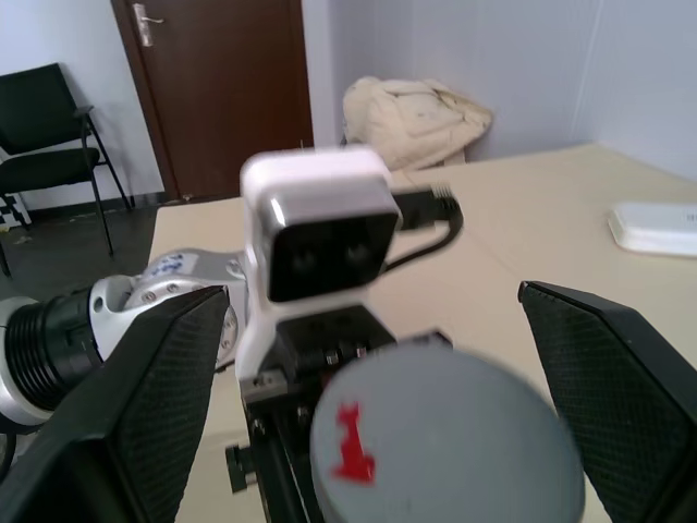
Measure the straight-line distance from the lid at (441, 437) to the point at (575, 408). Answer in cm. 2.9 cm.
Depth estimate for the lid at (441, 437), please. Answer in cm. 7.1 cm.
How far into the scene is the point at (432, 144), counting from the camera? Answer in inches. 42.7 in.
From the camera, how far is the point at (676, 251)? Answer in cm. 47.0 cm.
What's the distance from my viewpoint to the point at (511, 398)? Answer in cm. 7.8 cm.
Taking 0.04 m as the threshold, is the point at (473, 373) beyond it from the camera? Yes.
